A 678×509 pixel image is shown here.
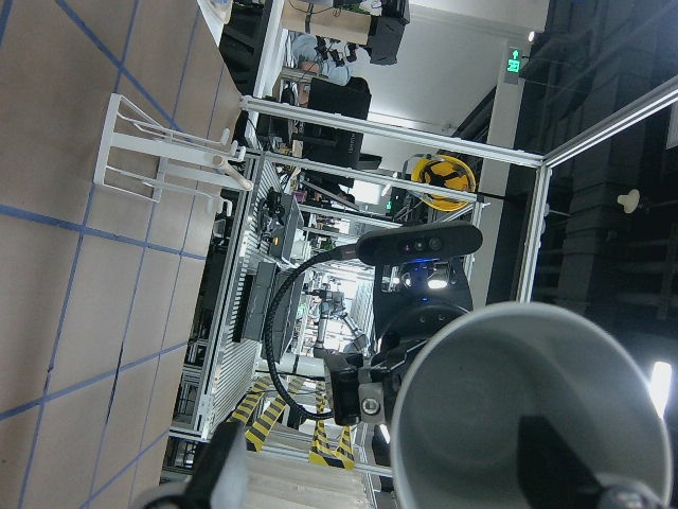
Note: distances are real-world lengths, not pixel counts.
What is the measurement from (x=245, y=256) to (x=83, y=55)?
1.361 metres

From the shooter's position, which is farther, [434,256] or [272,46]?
[272,46]

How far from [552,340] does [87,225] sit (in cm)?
68.4

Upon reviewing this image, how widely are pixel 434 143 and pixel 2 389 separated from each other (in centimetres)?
116.5

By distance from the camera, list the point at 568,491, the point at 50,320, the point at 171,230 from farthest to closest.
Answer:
the point at 171,230 > the point at 50,320 > the point at 568,491

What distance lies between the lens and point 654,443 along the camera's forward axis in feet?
0.549

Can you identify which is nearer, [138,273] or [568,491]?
[568,491]

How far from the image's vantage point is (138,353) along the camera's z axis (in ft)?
3.307

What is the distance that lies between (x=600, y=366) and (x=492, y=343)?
1.66 inches

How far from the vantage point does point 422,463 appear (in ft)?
0.677

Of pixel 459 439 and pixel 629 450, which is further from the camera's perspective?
pixel 459 439

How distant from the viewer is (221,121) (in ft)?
4.173

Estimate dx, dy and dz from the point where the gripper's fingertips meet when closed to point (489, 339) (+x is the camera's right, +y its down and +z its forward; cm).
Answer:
(4.9, -2.3, 4.5)

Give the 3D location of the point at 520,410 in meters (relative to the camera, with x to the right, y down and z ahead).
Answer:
(0.078, 0.068, 0.216)

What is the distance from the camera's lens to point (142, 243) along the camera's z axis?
3.000 feet

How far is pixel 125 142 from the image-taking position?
696 millimetres

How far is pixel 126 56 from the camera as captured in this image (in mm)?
718

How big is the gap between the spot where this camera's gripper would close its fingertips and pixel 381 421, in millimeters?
72

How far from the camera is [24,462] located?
25.97 inches

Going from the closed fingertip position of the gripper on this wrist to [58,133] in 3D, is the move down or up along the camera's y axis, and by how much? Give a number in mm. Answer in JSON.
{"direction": "up", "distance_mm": 206}

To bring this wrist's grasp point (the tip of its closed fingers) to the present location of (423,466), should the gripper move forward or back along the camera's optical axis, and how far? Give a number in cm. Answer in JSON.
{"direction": "forward", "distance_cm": 4.6}

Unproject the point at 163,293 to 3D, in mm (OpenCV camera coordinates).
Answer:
(-396, 82, 1093)

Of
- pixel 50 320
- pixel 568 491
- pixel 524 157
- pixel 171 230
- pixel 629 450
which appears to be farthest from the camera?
pixel 524 157

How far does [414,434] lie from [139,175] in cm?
76.3

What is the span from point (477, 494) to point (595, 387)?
0.069 meters

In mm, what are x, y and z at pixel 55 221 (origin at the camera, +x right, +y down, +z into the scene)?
(-363, -45, 622)

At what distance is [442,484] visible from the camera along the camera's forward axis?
0.205 metres
